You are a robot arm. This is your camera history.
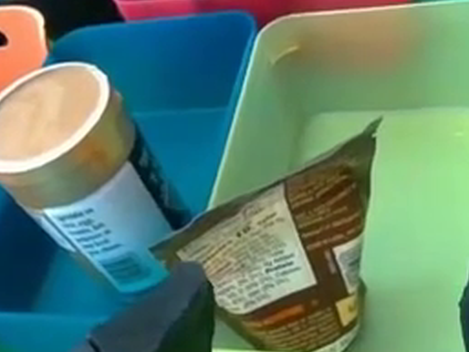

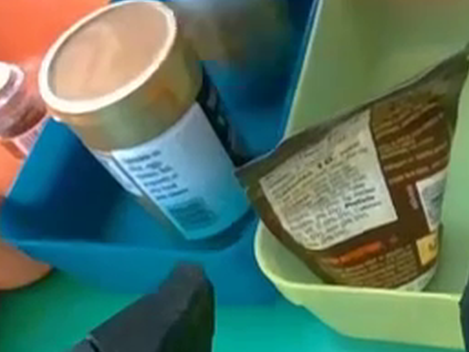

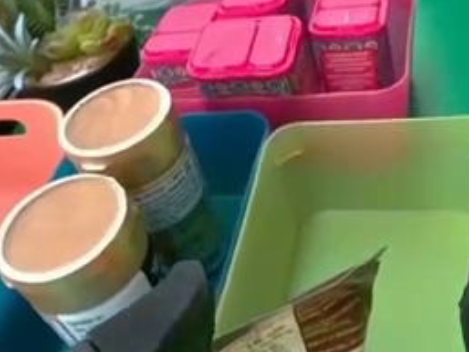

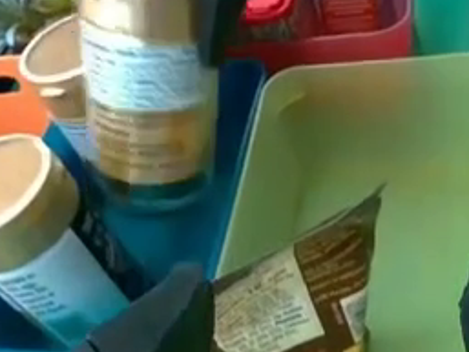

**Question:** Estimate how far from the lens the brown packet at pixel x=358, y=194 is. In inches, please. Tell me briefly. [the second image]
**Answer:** About 8.5in from the camera.

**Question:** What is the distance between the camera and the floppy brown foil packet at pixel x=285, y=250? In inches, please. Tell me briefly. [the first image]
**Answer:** Looks like 8.9in.

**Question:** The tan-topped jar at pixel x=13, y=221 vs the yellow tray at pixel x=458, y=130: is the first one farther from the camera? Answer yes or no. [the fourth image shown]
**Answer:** No

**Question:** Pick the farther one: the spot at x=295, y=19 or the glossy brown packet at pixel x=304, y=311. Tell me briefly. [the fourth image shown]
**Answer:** Farther: the spot at x=295, y=19

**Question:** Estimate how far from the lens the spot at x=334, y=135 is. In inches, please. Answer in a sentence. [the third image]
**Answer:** That's 13.6in.

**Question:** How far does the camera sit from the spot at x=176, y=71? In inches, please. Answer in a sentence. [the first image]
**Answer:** I'd say 15.0in.

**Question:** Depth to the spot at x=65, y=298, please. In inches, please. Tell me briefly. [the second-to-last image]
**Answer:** 10.2in or so.

